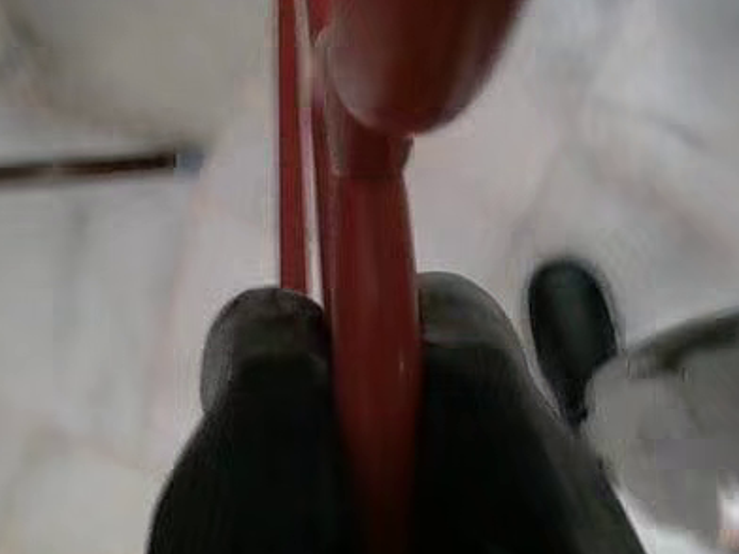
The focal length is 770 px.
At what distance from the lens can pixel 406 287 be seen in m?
0.072

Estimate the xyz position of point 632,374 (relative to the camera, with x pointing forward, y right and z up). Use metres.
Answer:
(0.459, 0.150, -0.055)

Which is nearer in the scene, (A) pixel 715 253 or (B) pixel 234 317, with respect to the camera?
(B) pixel 234 317

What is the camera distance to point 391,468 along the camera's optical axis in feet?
0.221

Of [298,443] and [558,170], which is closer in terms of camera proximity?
[298,443]

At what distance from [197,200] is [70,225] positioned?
5.10 inches

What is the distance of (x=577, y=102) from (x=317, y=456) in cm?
60.9

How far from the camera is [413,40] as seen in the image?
0.065 metres

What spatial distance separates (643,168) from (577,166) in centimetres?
5.1

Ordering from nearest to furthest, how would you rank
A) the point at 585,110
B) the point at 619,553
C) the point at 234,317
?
the point at 619,553
the point at 234,317
the point at 585,110

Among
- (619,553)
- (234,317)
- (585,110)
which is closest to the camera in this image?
(619,553)

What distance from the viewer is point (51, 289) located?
70.2 cm

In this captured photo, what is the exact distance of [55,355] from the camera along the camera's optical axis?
0.709 meters

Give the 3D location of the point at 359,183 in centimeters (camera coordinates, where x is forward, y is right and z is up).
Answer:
(7.3, -0.1, 0.9)

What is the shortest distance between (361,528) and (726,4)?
0.654m

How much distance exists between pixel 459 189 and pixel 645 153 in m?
0.148

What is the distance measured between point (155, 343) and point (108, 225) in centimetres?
11.5

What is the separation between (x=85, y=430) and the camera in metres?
0.709

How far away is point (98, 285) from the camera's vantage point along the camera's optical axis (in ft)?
2.258

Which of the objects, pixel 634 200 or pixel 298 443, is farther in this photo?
pixel 634 200

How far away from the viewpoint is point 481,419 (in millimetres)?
66

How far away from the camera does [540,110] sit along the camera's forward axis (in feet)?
2.066

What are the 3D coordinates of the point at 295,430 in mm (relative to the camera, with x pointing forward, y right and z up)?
(64, -6, -13)
